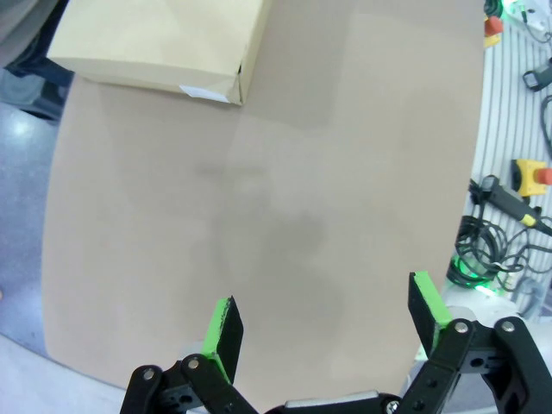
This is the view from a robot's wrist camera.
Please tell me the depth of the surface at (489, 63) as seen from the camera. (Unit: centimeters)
Its depth is about 52.8 cm.
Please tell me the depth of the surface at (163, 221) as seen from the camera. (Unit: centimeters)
Its depth is about 38.3 cm.
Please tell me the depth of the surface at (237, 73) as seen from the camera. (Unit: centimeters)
Its depth is about 25.4 cm.
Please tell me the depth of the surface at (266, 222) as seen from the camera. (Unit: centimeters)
Its depth is about 39.5 cm.
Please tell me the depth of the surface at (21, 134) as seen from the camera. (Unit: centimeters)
Its depth is about 118.8 cm.
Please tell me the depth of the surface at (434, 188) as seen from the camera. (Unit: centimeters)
Its depth is about 41.2 cm.
